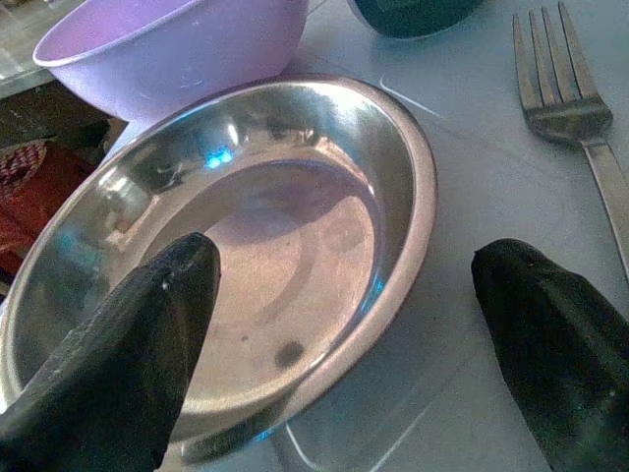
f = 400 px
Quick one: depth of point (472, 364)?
91 mm
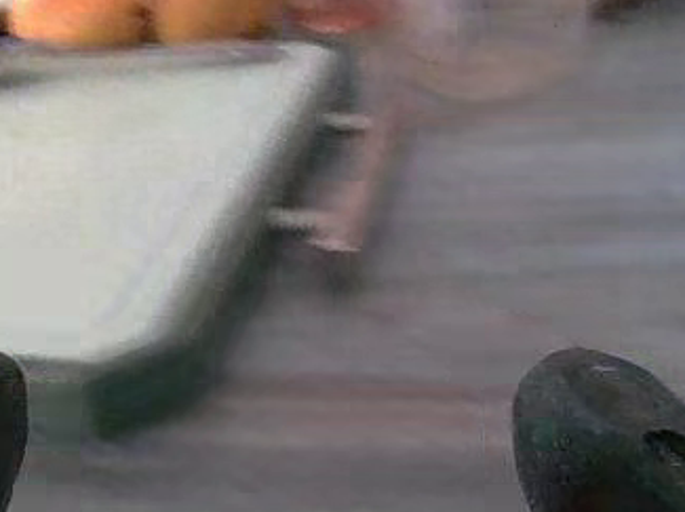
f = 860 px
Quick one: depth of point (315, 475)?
195 mm
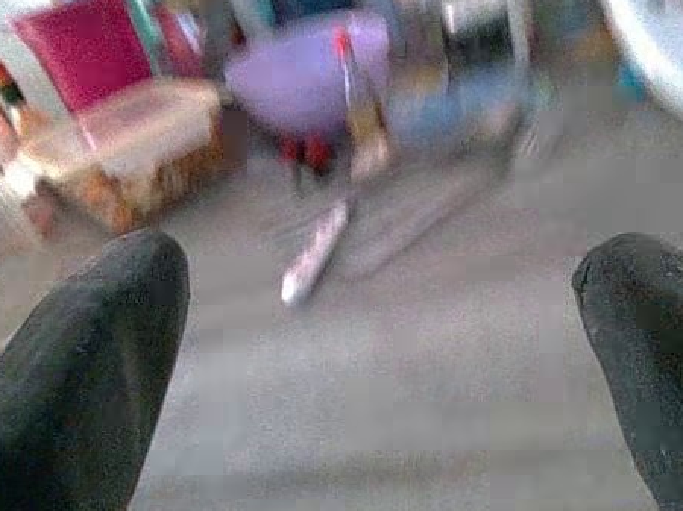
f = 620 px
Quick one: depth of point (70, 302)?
73 mm
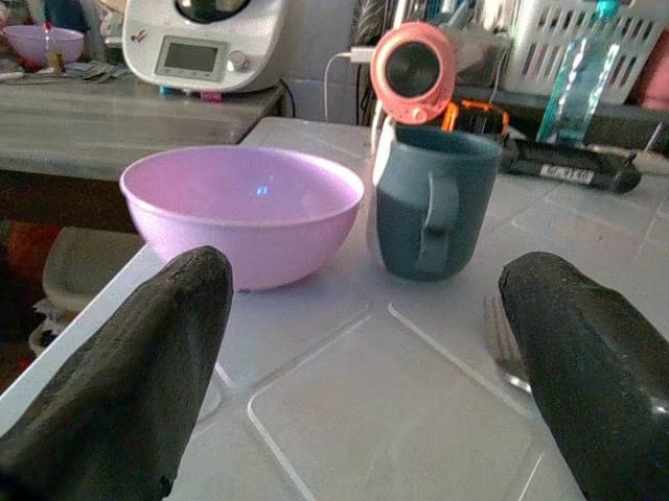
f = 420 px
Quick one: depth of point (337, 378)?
194 mm
